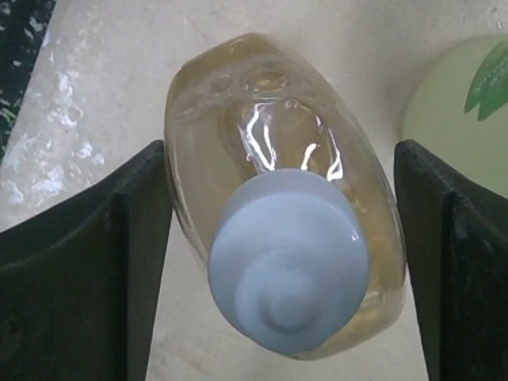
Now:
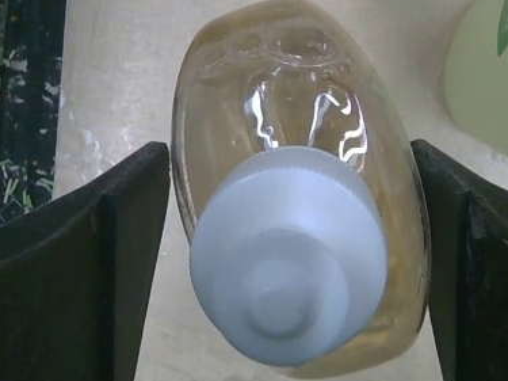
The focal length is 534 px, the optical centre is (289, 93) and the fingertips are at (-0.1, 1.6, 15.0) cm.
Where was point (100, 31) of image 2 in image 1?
out of view
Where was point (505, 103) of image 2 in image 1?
[460, 155]
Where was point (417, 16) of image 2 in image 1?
[397, 51]
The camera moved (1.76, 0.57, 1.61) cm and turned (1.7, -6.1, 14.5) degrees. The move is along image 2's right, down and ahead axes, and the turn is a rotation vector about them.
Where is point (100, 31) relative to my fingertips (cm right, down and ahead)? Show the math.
In image 1: out of view, so can't triangulate
Depth ≈ 26.2 cm
Right of the camera = (x − centre x) × depth ÷ focal length = (100 − 289) × 26.2 ÷ 534 = -9.3 cm
Down from the camera = (y − centre y) × depth ÷ focal length = (31 − 93) × 26.2 ÷ 534 = -3.0 cm
Offset = (right, down, depth) − fingertips = (-9.3, -3.0, 26.2) − (-0.1, 1.6, 15.0) = (-9.2, -4.6, 11.2) cm
If I closed now, would that point be between the fingertips? no
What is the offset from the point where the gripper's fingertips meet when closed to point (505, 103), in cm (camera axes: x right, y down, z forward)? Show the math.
In image 1: (460, 155)
Lens distortion: small
Corrected for the turn = (460, 155) rotated by (-1.7, 6.1, -14.5) degrees = (538, 120)
Shift in x = 538 − 505 = 33 px
Pixels from centre = 538 − 289 = 249 px
Depth = (focal length × move right − pixels from centre × move ahead) ÷ shift = (534 × 1.76 − 249 × 1.61) ÷ 33 = (939.84 − 400.89) ÷ 33 = 538.95 ÷ 33 = 16.3 cm
Right of the camera = (x − centre x) × depth ÷ focal length = (505 − 289) × 16.3 ÷ 534 = 6.6 cm
Down from the camera = (y − centre y) × depth ÷ focal length = (103 − 93) × 16.3 ÷ 534 = 0.3 cm
Offset = (right, down, depth) − fingertips = (6.6, 0.3, 16.3) − (-0.1, 1.6, 15.0) = (6.7, -1.3, 1.3) cm
If I closed now, would that point be between the fingertips? no
